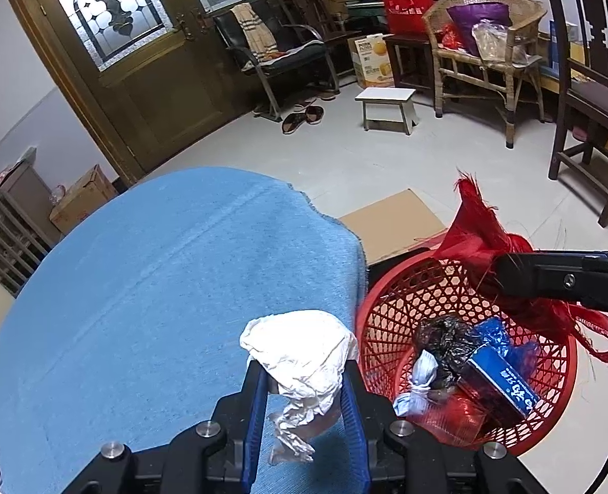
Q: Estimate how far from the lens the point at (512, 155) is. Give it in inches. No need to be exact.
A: The depth is 50 in.
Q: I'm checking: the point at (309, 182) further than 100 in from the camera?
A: No
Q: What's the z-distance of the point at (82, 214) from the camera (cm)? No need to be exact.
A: The point at (82, 214) sits about 185 cm away.
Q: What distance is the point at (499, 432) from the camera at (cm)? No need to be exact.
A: About 24 cm from the camera.
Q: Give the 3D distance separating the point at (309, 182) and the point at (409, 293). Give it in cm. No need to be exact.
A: It's about 124 cm.
